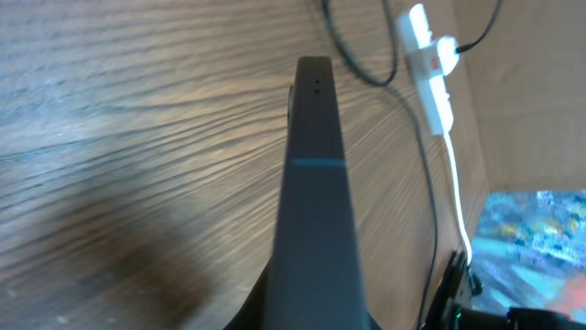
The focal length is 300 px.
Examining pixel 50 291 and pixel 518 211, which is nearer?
pixel 50 291

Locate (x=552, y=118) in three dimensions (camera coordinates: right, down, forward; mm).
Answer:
(618, -112, 702)

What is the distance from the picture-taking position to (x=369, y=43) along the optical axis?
371mm

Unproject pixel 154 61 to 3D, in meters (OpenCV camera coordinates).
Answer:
(-0.080, -0.060, 0.169)

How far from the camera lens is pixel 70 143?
13.7 centimetres

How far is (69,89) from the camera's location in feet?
0.46

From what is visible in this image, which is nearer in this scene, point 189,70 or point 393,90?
point 189,70

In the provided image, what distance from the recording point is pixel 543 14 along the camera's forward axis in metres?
0.64

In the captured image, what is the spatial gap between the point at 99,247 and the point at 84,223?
0.045ft

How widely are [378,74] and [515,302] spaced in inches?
38.71

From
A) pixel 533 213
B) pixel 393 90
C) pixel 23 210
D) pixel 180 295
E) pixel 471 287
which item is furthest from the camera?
pixel 533 213

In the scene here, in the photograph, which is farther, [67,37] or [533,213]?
[533,213]

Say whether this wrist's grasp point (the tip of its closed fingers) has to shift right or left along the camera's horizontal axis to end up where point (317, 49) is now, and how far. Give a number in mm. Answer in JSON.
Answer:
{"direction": "right", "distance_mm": 24}

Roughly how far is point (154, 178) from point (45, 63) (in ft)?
0.23

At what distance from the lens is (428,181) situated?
477 mm

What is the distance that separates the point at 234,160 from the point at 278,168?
0.139ft

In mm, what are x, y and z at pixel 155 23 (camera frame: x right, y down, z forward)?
(-81, -83, 172)

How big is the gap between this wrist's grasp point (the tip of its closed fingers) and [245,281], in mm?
120

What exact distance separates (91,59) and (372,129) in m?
0.29

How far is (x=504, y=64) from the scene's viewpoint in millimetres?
716

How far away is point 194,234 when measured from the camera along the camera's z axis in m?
0.18

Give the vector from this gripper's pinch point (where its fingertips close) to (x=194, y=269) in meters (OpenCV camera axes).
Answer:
(-0.058, 0.028, 0.081)

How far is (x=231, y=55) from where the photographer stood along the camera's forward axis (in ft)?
0.69

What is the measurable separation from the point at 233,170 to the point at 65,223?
97 mm

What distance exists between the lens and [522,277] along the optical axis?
0.89 metres

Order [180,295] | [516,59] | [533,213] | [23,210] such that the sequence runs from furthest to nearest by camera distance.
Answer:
[533,213], [516,59], [180,295], [23,210]

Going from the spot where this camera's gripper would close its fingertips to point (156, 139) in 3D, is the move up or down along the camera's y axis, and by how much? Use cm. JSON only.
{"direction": "up", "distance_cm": 4.8}
